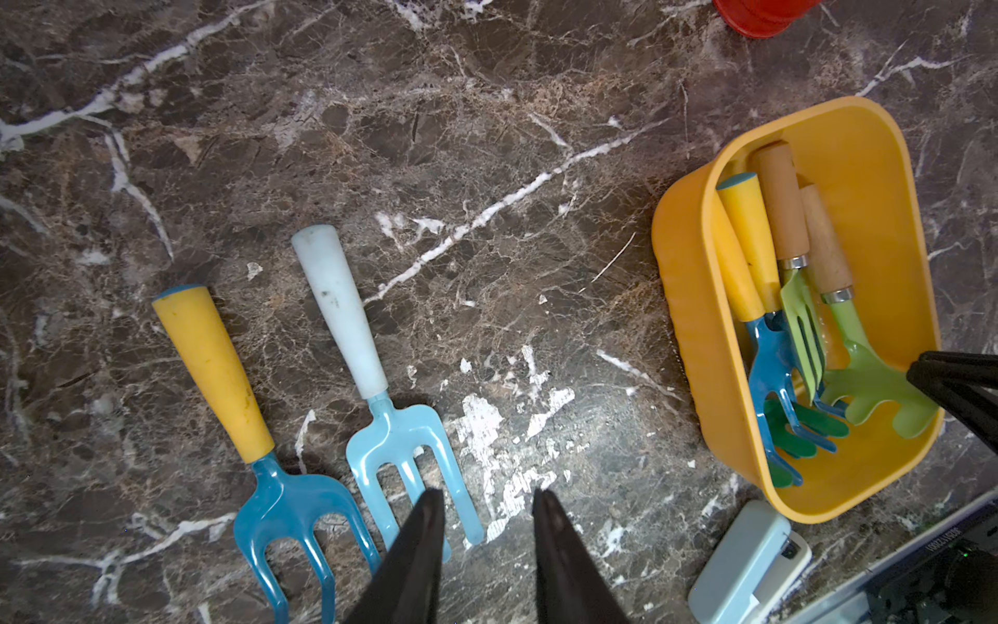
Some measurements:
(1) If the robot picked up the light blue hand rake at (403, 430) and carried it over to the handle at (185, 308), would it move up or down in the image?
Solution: up
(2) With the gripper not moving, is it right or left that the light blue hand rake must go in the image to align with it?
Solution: right
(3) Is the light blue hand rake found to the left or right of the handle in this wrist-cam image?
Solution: right
